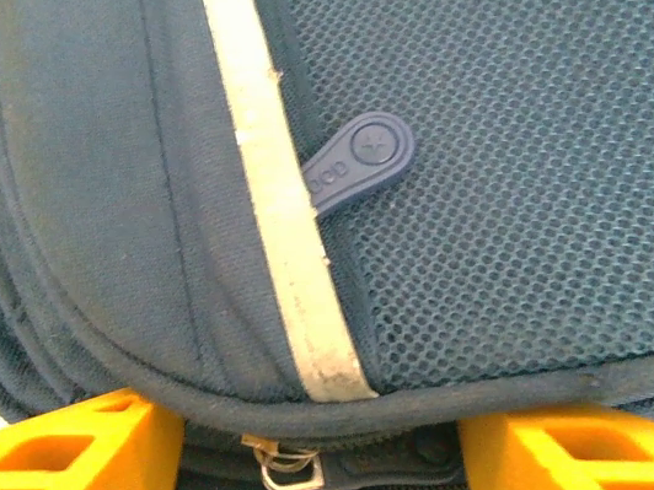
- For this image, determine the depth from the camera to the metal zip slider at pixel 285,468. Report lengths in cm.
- The depth is 9 cm.
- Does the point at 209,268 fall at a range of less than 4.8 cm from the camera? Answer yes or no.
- No.
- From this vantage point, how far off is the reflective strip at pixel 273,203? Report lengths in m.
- It's about 0.07 m away.
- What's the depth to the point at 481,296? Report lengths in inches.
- Maybe 3 in.
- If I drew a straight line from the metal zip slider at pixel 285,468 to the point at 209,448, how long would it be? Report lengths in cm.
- It's about 2 cm.
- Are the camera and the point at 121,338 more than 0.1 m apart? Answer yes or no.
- No.
